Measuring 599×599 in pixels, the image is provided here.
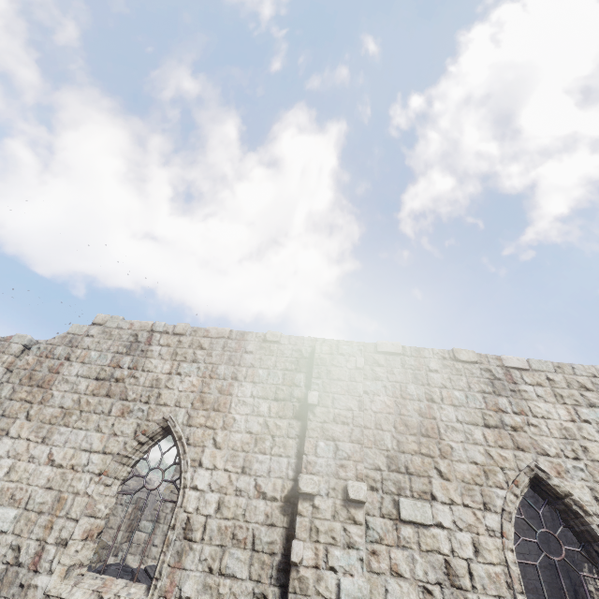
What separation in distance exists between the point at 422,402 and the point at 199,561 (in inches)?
225

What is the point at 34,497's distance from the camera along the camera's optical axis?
6.48m

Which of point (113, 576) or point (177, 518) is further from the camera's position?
point (113, 576)

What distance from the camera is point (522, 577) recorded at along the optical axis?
12.2 meters

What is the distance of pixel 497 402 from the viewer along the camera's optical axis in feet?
23.9

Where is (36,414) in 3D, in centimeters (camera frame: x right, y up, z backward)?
(-671, -292, -763)

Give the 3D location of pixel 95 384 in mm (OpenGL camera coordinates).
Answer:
(-5491, -2285, -8078)

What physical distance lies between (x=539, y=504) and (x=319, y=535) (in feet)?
45.8

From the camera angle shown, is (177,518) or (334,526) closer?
(334,526)

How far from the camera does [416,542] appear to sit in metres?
5.64

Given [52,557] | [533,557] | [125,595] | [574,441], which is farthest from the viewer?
[533,557]

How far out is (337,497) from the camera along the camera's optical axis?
5.92 meters

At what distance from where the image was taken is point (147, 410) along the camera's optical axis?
759 centimetres

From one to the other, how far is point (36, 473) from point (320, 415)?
658 cm

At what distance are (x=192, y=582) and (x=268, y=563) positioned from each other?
141 centimetres

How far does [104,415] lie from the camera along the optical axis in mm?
7559

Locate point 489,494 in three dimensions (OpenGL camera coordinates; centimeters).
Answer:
(385, -397, -609)

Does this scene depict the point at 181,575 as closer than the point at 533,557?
Yes

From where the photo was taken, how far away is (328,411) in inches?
277

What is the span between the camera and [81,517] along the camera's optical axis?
6215 millimetres

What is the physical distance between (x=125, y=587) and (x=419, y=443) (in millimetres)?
6480

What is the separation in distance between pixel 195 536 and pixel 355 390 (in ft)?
14.6

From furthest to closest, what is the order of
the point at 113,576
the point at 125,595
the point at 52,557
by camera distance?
the point at 113,576, the point at 52,557, the point at 125,595
